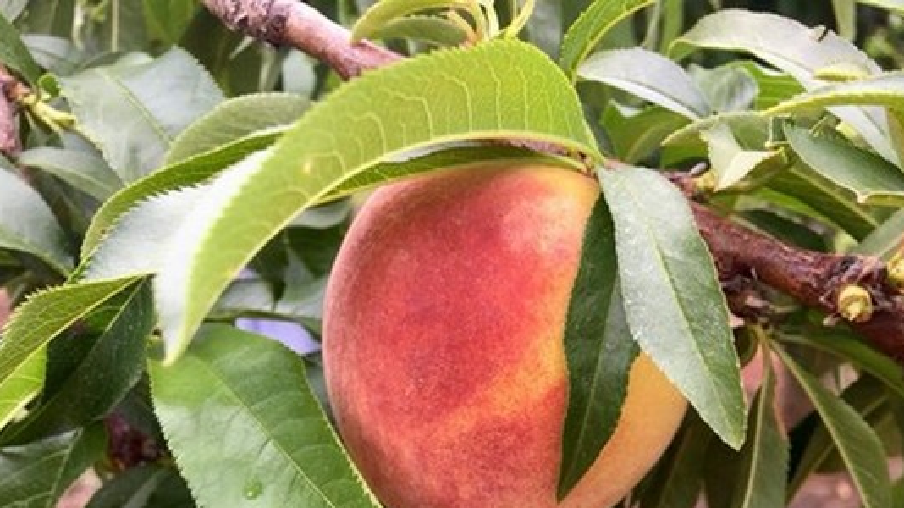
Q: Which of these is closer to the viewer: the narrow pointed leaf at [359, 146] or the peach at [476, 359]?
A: the narrow pointed leaf
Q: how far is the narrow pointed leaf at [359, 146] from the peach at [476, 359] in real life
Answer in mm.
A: 72mm
